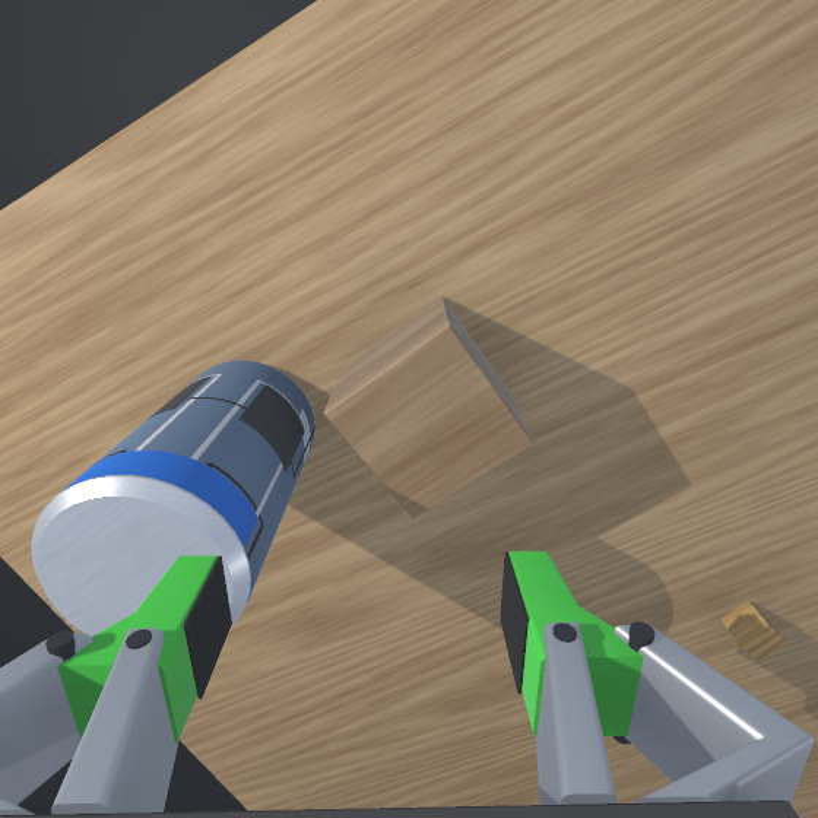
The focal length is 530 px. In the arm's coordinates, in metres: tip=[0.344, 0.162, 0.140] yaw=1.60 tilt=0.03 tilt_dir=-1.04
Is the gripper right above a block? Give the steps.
Block: pixel (752, 631)
Going straight down, the gripper lands at: (383, 446)
Error right in the picture: about 0.200 m
Error up in the picture: about -0.135 m
Picture right, in the arm's axes = (cos(yaw), sin(yaw)) = (cos(1.60), sin(1.60)) = (-0.029, 1.000)
Picture up, in the arm's axes = (-sin(yaw), cos(yaw)) = (-1.000, -0.029)
Move = error right * picture right + error up * picture up = 0.200 * (-0.029, 1.000) + (-0.135) * (-1.000, -0.029) = (0.129, 0.204) m
New position = tip + move = (0.344, 0.162) + (0.129, 0.204) = (0.473, 0.366) m
Length of the move = sqrt(0.129^2 + 0.204^2) = 0.241 m
Lined up (within 0.02 m)? 0.241 >= 0.02, so no
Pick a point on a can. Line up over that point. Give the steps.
Can: pixel (178, 495)
Going straight down, the gripper lands at: (383, 446)
Error right in the picture: about -0.055 m
Error up in the picture: about 0.014 m, after correcting for the viewing angle (in raw pixels, the point is below the landing spot)
Picture right, in the arm's axes = (cos(yaw), sin(yaw)) = (cos(1.60), sin(1.60)) = (-0.029, 1.000)
Picture up, in the arm's axes = (-sin(yaw), cos(yaw)) = (-1.000, -0.029)
Move = error right * picture right + error up * picture up = -0.055 * (-0.029, 1.000) + 0.014 * (-1.000, -0.029) = (-0.012, -0.055) m
New position = tip + move = (0.344, 0.162) + (-0.012, -0.055) = (0.332, 0.107) m
Length of the move = sqrt((-0.012)^2 + (-0.055)^2) = 0.056 m
Lined up to begin with (within 0.02 m)? 0.056 >= 0.02, so no
